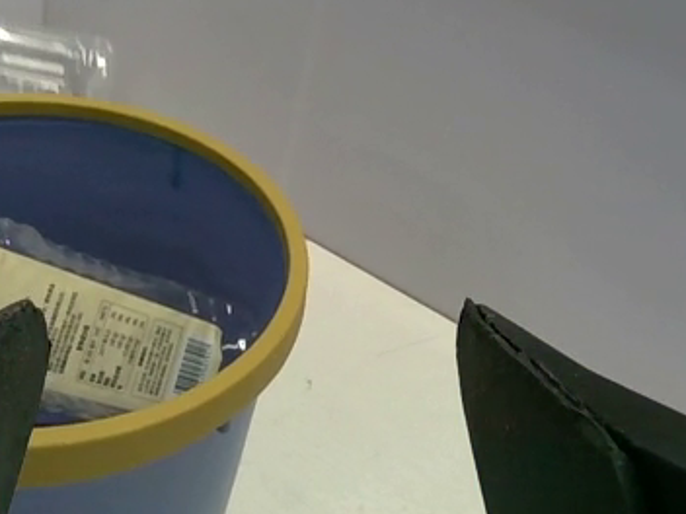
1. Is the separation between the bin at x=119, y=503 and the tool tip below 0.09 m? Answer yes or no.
no
